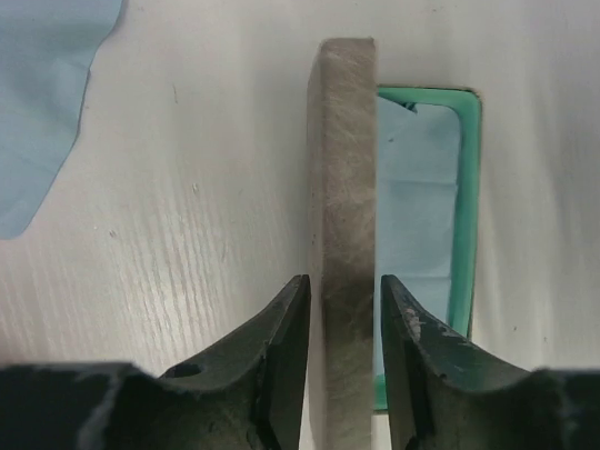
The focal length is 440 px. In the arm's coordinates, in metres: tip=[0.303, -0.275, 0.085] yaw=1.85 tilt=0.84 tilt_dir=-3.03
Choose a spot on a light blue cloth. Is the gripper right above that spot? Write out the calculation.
Light blue cloth: pixel (52, 13)
Where the gripper would land: (343, 285)
Offset right in the image ≈ -0.110 m
Offset up in the image ≈ 0.106 m
Image right, in the arm's axes = (cos(yaw), sin(yaw)) = (cos(1.85), sin(1.85)) = (-0.276, 0.961)
Image up, in the arm's axes = (-sin(yaw), cos(yaw)) = (-0.961, -0.276)
Move = offset right × image right + offset up × image up = -0.110 × (-0.276, 0.961) + 0.106 × (-0.961, -0.276) = (-0.072, -0.135) m
Goal = tip + move = (0.303, -0.275) + (-0.072, -0.135) = (0.231, -0.410) m
Distance to move = √((-0.072)² + (-0.135)²) = 0.153 m
Lined up (within 0.02 m)? 0.153 ≥ 0.02, so no
